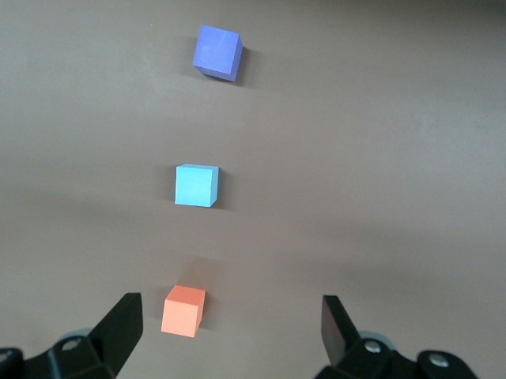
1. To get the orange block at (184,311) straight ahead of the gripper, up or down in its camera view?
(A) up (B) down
(B) down
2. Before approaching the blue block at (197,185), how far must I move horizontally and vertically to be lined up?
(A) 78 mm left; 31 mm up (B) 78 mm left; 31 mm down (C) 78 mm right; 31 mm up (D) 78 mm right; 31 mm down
(A) 78 mm left; 31 mm up
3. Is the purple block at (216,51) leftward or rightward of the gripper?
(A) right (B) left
(B) left
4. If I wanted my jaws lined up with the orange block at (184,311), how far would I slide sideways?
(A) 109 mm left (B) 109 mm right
(A) 109 mm left
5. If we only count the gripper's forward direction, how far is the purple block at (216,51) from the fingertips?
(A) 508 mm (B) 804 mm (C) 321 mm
(C) 321 mm
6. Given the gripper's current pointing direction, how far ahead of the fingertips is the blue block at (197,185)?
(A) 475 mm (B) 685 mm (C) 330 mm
(C) 330 mm
